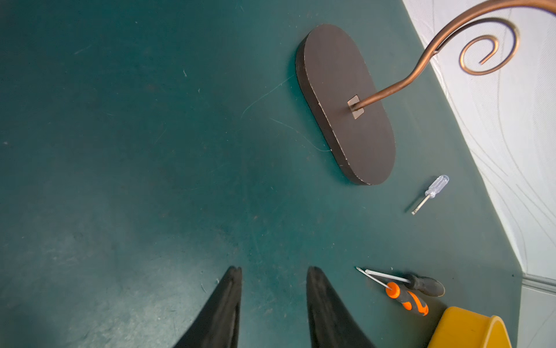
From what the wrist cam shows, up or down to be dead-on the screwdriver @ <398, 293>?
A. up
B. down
B.
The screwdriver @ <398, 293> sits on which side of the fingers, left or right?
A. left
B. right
B.
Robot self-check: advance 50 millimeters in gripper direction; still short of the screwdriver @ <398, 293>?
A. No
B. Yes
B.
